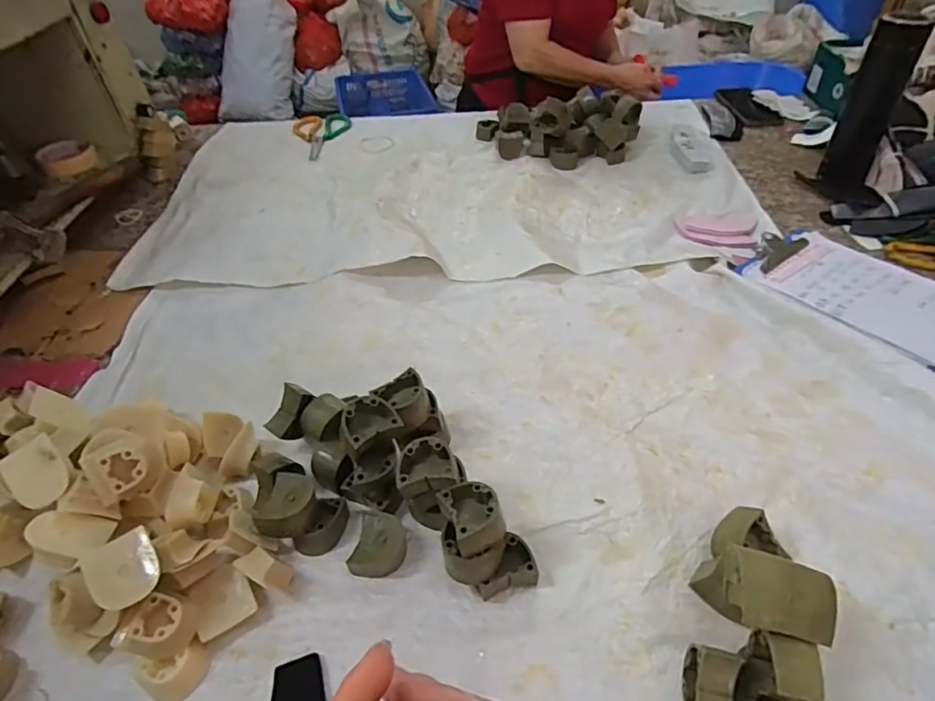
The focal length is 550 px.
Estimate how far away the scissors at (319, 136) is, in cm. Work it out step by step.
Edge pixels: (308, 159), (350, 119)
True size across the view ~ 11.0 cm
Apparent size = sqrt((350 - 308)**2 + (159 - 119)**2) = 58 px
Depth = focal length * true size / apparent size = 550 * 11.0 / 58 = 104.3 cm
